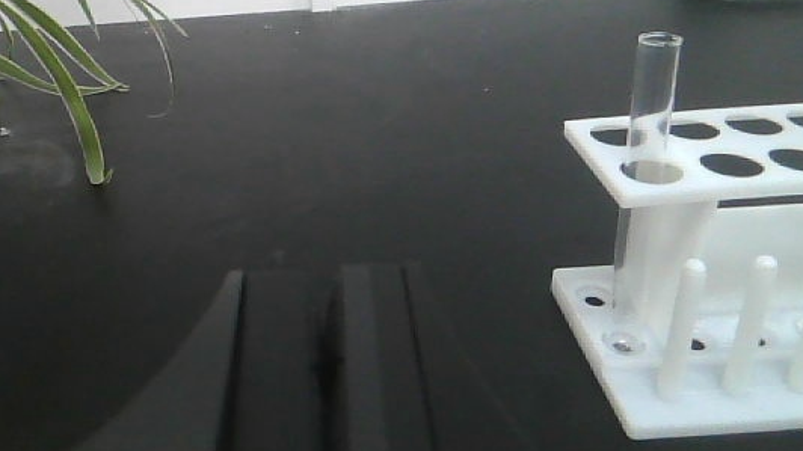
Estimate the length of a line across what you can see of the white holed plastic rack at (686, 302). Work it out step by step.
Physical size ≈ 14.0 cm
Edges: (686, 112), (686, 435)
Size in the image = 435 - 112 = 323 px
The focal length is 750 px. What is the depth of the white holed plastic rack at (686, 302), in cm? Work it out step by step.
Distance = focal length × physical size / size in the image = 750 × 14.0 / 323 = 32.5 cm
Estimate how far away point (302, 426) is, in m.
0.083
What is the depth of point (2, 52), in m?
0.771
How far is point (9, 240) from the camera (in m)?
0.452
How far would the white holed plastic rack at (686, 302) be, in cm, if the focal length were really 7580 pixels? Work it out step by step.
Distance = focal length × physical size / size in the image = 7580 × 14.0 / 323 = 328.5 cm
